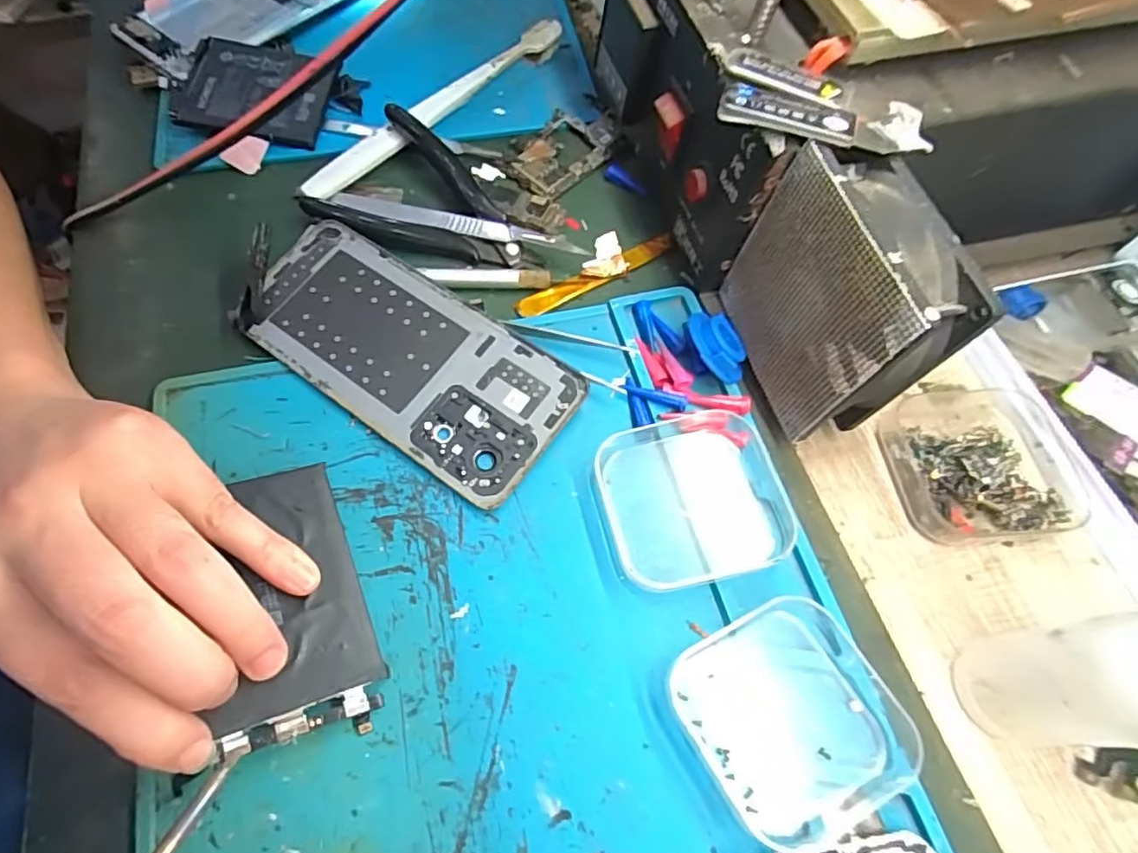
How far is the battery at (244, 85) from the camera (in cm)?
33.2
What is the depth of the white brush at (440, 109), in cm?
32.4
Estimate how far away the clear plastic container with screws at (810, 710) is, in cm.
19.5
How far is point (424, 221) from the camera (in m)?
0.290
